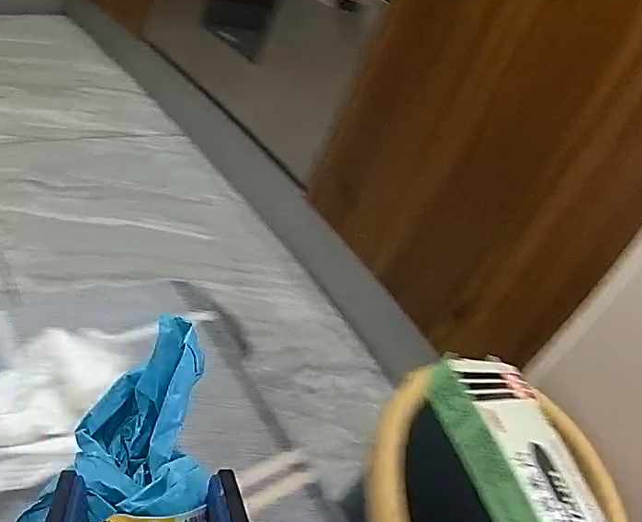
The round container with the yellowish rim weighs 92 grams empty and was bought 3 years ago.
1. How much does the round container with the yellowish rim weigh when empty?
92 grams
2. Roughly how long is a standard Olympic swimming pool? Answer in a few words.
50 metres
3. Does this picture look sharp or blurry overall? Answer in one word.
Blurry
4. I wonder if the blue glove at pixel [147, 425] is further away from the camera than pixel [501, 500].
nope
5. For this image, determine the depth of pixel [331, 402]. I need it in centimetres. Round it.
70 cm
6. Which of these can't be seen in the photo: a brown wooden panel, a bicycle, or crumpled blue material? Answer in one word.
Bicycle
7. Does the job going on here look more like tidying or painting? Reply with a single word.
Tidying
